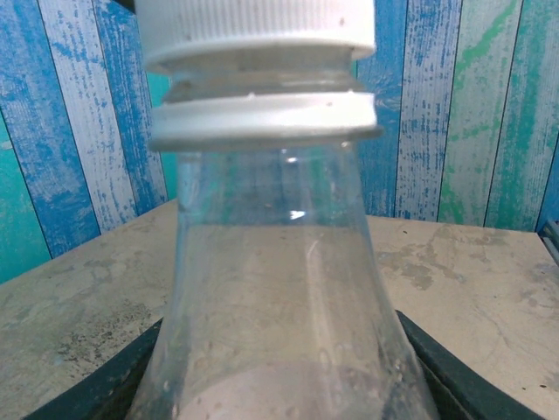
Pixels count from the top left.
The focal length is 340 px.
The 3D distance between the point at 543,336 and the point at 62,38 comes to 75.6 centimetres.
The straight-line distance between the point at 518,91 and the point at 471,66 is 8.3 centimetres.
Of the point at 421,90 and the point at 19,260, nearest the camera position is the point at 19,260.
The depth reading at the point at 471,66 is 55.2 centimetres.
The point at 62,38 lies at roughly 53.8 centimetres from the camera.
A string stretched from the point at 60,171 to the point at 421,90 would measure 62.5 centimetres.
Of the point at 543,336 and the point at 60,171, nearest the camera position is the point at 543,336.
